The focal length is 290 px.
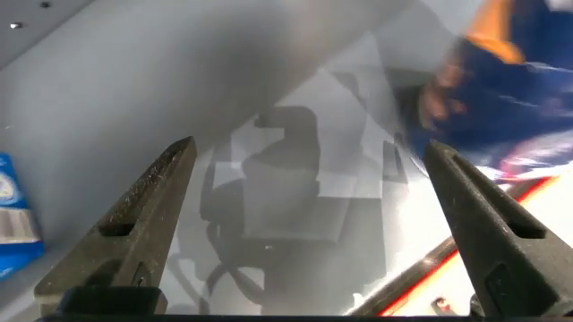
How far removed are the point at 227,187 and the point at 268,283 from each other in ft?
0.195

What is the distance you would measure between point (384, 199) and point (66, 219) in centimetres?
20.0

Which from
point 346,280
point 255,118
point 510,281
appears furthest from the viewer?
point 255,118

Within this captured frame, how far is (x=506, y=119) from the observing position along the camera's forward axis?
0.080 meters

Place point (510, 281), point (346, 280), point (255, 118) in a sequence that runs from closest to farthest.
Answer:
point (510, 281)
point (346, 280)
point (255, 118)

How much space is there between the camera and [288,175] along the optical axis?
6.68 inches

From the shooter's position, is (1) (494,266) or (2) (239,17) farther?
(2) (239,17)

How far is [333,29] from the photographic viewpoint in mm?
187

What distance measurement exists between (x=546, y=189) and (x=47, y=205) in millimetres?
299

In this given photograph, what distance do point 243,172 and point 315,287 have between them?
0.076 meters

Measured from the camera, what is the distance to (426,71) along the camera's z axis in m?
0.171

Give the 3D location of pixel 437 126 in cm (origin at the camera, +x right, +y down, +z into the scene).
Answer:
(6.0, -1.5, 11.7)

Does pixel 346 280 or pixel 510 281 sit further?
pixel 346 280

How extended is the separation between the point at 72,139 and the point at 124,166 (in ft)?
0.163

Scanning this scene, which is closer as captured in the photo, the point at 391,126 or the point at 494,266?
the point at 494,266

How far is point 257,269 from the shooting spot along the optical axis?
16.1 centimetres

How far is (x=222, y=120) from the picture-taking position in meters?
0.185

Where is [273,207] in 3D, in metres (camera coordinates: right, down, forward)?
(-0.008, 0.025, 0.167)

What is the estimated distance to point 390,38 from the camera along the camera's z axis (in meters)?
0.179

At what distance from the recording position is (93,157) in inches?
7.67

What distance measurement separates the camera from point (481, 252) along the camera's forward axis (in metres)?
0.088

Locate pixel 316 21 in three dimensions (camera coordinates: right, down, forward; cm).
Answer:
(1.9, -9.4, 19.0)

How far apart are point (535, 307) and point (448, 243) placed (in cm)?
8.5
